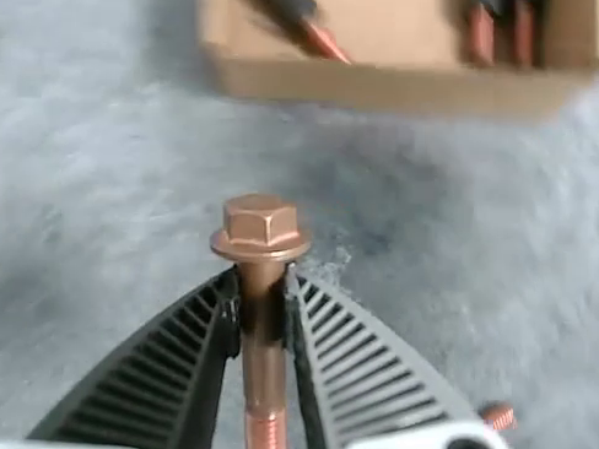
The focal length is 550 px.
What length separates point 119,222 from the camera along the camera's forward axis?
0.248m

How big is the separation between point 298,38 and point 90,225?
13.0cm

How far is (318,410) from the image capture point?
0.290 ft

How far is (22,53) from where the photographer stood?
0.862ft

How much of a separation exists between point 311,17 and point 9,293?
0.601 feet

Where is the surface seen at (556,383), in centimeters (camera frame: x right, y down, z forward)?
(10.6, 6.6, 23.8)

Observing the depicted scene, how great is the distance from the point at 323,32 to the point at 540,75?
0.095m

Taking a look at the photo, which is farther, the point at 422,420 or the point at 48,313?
the point at 48,313

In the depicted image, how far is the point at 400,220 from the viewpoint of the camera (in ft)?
0.818

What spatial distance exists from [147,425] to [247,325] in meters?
0.044

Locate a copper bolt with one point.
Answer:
(262, 231)

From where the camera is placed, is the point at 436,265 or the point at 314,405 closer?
the point at 314,405

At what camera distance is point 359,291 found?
244 mm

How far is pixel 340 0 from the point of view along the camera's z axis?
0.263 m

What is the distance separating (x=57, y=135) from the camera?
25.6cm

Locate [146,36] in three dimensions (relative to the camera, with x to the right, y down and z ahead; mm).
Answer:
(-74, -92, 264)

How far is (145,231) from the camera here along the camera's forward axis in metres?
0.248
